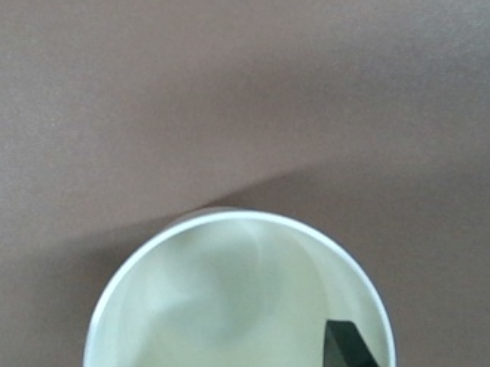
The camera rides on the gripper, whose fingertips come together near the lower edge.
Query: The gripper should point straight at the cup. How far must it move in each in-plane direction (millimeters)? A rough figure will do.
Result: Right 15 millimeters, down 23 millimeters
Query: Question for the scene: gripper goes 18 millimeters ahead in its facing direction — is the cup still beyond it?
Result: Yes
